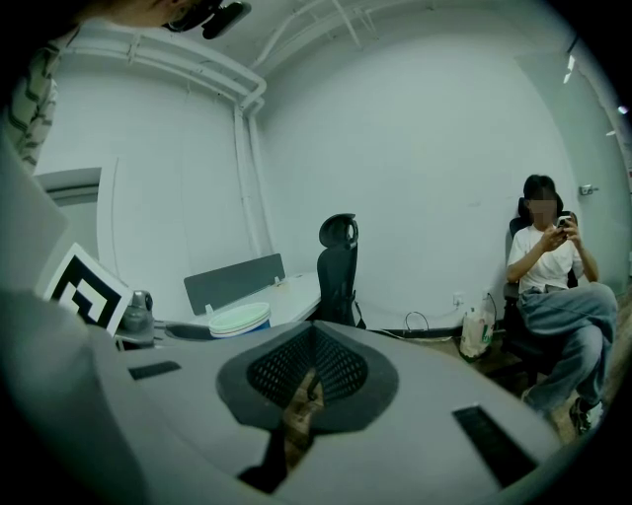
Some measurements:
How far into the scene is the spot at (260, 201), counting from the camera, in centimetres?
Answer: 138 cm
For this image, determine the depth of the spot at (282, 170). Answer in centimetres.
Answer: 138 cm
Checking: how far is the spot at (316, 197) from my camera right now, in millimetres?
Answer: 1279 mm
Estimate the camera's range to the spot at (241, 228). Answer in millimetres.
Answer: 1208 mm
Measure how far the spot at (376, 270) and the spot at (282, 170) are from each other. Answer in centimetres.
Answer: 129 cm
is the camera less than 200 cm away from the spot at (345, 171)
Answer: yes
